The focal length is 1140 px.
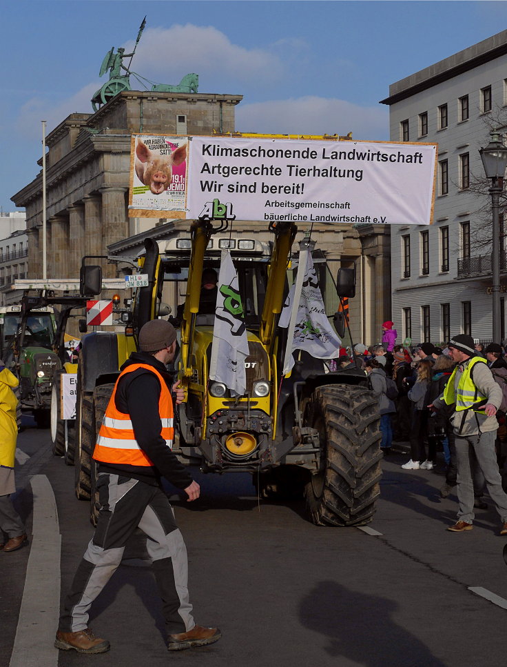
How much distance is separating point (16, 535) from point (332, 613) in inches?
137

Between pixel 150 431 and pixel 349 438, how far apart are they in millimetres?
4304

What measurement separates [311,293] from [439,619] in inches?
182

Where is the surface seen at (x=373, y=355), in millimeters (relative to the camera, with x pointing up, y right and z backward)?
(-412, 2245, -21328)

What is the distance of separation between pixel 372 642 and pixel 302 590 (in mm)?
1470

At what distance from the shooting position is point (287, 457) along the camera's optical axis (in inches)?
417

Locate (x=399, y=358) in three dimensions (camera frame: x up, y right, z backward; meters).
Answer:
(-0.47, 2.75, -21.55)

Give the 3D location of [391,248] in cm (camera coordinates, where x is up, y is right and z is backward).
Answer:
(488, 795, -6575)

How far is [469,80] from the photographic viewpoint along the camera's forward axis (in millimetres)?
55406

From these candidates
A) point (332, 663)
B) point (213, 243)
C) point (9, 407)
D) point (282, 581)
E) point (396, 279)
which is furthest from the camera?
point (396, 279)

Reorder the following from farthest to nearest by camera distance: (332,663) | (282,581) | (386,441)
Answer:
(386,441)
(282,581)
(332,663)

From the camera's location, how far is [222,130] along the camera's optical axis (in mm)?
77500

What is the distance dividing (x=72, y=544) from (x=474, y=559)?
3392 mm

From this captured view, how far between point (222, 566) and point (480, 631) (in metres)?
2.62

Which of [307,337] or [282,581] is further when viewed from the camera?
[307,337]

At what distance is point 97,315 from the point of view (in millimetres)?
22031

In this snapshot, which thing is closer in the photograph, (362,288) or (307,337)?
(307,337)

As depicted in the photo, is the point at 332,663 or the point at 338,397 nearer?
the point at 332,663

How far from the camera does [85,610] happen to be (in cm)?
638

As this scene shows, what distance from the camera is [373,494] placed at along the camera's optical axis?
1053 centimetres

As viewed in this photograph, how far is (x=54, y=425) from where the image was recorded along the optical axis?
796 inches

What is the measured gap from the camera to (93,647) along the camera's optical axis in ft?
20.7

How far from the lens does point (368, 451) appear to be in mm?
10539
